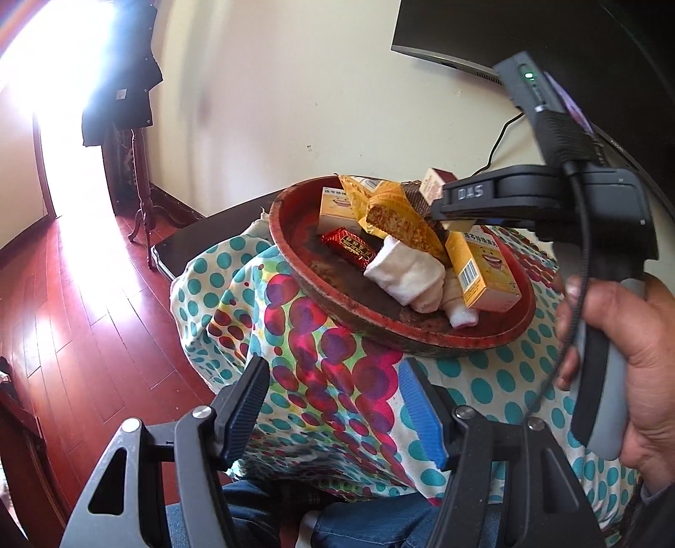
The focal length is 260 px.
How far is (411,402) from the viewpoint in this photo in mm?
96

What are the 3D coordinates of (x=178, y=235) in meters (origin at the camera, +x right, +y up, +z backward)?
(-0.341, 0.123, -0.491)

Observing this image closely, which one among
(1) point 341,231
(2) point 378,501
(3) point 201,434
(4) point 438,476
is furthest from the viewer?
(2) point 378,501

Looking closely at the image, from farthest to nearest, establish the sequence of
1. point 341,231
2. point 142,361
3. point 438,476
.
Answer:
point 142,361 → point 341,231 → point 438,476

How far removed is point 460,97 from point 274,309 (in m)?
0.57

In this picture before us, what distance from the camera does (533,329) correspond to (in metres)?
0.25

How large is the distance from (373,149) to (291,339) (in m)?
0.56

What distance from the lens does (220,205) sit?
3.617 feet

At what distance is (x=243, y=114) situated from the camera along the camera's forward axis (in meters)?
0.75

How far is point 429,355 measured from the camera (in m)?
0.19

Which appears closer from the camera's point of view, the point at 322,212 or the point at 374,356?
the point at 374,356

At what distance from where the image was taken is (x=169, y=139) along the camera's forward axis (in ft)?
3.66

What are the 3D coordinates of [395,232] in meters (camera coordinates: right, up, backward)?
(0.053, 0.050, -0.213)

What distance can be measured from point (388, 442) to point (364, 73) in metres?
0.73

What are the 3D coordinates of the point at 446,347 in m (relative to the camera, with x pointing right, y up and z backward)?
(0.078, -0.039, -0.163)

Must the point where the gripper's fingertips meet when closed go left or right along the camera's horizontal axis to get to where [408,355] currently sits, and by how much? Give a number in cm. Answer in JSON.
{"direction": "right", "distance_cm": 6.0}

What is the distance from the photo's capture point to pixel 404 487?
316mm

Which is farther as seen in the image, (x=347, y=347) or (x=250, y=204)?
(x=250, y=204)

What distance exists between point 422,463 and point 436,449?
0.14m

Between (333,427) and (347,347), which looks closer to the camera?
(347,347)

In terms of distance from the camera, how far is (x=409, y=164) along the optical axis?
21.87 inches

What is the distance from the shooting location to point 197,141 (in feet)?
3.19

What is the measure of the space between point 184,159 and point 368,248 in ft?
4.52

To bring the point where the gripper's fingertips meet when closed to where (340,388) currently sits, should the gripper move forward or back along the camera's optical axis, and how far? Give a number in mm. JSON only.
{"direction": "forward", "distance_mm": 65}

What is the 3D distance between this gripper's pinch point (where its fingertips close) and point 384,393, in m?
0.07

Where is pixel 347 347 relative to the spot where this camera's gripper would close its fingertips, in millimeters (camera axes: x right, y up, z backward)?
(11, -8, -63)

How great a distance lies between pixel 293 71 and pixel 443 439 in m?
0.87
